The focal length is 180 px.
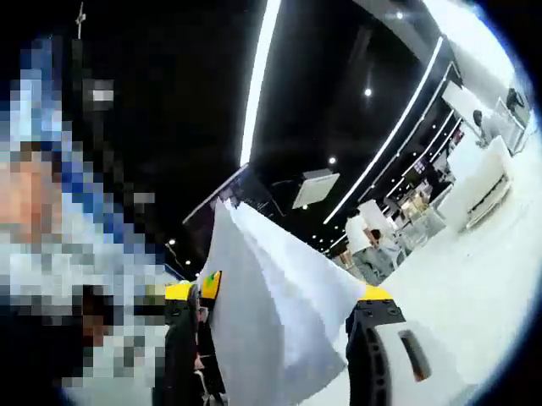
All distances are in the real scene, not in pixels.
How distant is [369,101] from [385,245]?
2542 mm

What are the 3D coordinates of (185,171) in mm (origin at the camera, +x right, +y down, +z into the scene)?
(-1307, -518, 2425)

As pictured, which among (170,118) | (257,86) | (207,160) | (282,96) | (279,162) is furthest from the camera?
(279,162)

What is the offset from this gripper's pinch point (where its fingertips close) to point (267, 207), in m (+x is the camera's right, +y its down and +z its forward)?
(-0.034, -0.045, 0.740)

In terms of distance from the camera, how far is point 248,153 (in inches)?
82.92

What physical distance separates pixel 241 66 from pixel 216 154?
1301 mm

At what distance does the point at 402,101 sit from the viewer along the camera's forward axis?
2543 millimetres

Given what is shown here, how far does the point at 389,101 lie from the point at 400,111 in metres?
0.59

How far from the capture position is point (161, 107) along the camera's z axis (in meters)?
1.54

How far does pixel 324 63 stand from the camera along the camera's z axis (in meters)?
1.74

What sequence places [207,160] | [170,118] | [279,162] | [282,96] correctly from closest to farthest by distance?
[170,118] < [282,96] < [207,160] < [279,162]

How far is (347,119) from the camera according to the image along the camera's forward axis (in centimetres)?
269.6

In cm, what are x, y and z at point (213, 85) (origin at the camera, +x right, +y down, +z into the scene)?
(-65.9, -137.3, 160.6)

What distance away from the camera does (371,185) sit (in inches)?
206.12

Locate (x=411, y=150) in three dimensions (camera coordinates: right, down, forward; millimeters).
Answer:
(4506, -1800, 4248)

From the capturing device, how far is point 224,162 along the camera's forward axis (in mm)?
2596

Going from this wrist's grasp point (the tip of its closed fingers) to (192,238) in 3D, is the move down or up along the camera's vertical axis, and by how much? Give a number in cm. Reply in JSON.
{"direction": "down", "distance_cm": 14.8}

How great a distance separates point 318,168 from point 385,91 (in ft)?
7.16

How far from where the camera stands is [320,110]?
2.41 metres

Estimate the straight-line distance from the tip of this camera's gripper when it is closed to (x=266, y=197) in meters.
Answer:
0.75

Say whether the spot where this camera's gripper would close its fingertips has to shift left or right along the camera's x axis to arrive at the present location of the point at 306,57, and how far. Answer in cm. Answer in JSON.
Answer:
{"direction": "right", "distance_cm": 43.0}

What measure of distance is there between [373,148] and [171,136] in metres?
4.07

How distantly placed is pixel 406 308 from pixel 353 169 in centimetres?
421.7

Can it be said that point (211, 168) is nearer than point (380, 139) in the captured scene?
Yes

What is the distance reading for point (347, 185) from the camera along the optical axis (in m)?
4.47

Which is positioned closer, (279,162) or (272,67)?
(272,67)

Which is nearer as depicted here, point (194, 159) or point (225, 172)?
point (194, 159)
